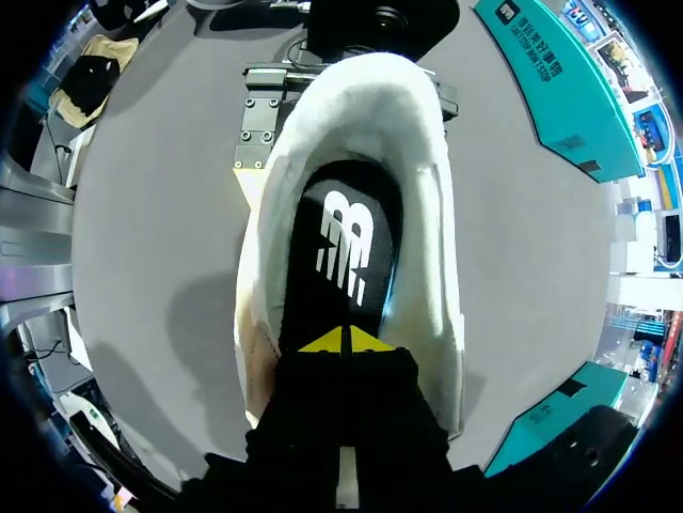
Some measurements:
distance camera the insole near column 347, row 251 roughly 12.0 centimeters
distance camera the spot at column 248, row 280 roughly 7.3 centimeters
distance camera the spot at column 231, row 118 roughly 15.2 centimeters
